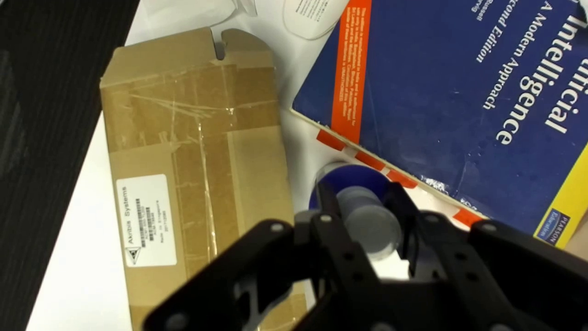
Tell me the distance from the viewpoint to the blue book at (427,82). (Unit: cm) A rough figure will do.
27 centimetres.
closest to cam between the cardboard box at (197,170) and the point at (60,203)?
The cardboard box at (197,170).
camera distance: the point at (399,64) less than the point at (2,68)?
Yes.
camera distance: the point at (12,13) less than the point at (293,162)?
No.
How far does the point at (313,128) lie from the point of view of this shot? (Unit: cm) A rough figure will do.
32 centimetres.
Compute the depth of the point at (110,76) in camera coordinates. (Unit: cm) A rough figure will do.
29 centimetres.
